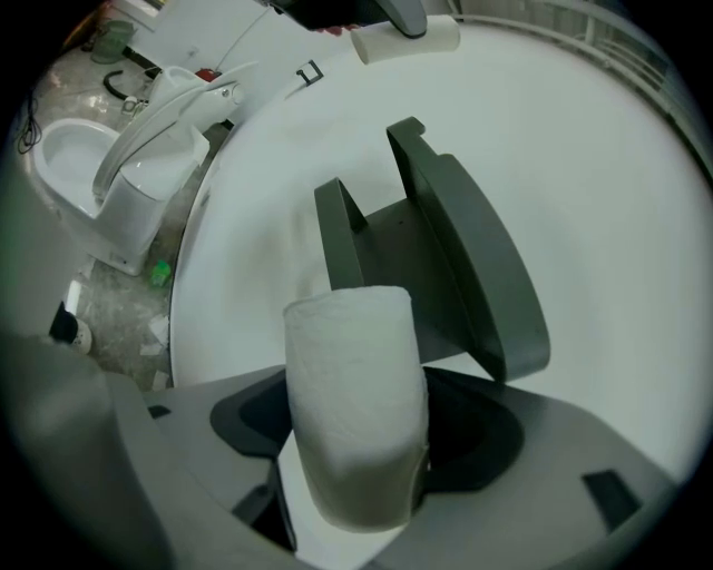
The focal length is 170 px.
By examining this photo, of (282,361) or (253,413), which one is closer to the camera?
(253,413)

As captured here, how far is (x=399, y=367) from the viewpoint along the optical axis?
0.065m

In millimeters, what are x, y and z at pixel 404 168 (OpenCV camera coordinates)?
(43, -108, 136)

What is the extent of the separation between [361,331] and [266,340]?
0.227 metres

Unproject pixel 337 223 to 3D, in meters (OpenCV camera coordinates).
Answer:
(-0.015, -0.043, 0.115)

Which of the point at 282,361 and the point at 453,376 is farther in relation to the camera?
the point at 282,361

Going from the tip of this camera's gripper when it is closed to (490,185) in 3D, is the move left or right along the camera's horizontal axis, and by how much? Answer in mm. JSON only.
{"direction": "right", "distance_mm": 148}

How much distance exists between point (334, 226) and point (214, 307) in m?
0.375

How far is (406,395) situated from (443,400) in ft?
0.055

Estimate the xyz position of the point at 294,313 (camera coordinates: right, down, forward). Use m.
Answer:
(-0.028, 0.013, 0.071)

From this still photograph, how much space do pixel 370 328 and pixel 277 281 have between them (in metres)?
0.220

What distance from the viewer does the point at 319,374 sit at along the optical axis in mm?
62

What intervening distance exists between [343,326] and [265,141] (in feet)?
2.136

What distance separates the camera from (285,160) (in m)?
0.312

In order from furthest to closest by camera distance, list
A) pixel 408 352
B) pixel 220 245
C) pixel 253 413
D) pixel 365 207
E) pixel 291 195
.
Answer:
pixel 220 245
pixel 291 195
pixel 365 207
pixel 408 352
pixel 253 413

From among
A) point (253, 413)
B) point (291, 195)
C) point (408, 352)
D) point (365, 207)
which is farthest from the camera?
point (291, 195)

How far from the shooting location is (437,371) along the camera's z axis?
7.2 cm

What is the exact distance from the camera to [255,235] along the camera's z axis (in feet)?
0.951

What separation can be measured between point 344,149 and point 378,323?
0.309m

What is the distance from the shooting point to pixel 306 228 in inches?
9.42

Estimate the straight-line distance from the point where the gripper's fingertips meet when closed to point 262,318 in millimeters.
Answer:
198

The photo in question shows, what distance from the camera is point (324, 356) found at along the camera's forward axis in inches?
2.49

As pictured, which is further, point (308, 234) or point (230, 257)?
point (230, 257)

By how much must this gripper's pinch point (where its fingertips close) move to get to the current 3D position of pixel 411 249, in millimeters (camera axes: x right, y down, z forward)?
(59, -87, 54)

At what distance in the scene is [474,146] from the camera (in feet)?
0.497

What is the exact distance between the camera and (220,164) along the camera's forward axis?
558 mm

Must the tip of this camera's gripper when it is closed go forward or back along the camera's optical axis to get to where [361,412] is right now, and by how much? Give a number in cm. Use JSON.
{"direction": "back", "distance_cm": 5.0}
